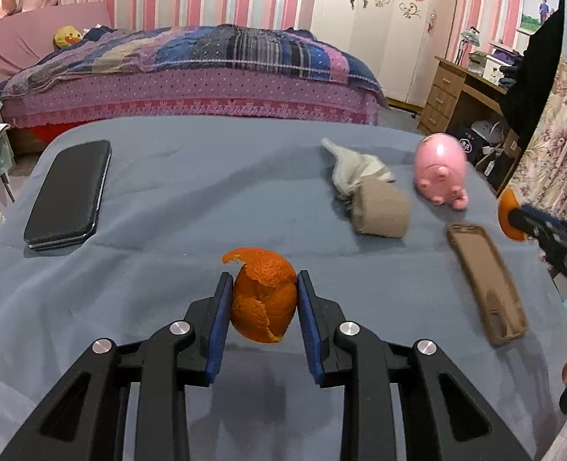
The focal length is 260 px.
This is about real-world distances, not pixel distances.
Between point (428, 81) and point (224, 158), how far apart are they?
3014 millimetres

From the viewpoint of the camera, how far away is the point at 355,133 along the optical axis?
14.43 inches

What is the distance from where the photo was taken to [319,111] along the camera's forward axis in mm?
1072

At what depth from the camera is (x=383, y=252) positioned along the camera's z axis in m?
0.22

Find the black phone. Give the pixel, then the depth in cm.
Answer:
(67, 196), 18.5 cm

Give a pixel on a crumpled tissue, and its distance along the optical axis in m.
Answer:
(352, 170), 0.258 m

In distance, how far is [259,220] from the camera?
225mm

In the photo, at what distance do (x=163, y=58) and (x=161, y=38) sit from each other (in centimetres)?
48.4

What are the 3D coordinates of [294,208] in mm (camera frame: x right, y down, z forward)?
(10, -21, 243)

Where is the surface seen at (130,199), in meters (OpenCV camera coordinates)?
(-0.141, -0.027, 0.211)

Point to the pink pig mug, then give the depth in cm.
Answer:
(440, 170), 26.2 cm

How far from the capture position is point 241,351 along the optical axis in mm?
148

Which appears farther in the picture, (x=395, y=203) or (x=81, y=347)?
(x=395, y=203)

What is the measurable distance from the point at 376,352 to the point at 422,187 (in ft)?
0.93

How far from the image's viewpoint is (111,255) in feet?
0.54

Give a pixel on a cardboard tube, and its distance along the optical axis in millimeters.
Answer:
(382, 209), 223 millimeters

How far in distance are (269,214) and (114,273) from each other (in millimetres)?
140

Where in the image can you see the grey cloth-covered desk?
(163,217)

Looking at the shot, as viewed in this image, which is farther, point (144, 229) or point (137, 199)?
point (137, 199)

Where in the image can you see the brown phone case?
(487,285)

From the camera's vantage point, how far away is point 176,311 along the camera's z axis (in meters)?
0.16

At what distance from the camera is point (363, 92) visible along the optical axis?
1012 mm

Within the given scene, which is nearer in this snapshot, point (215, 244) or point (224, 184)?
point (215, 244)
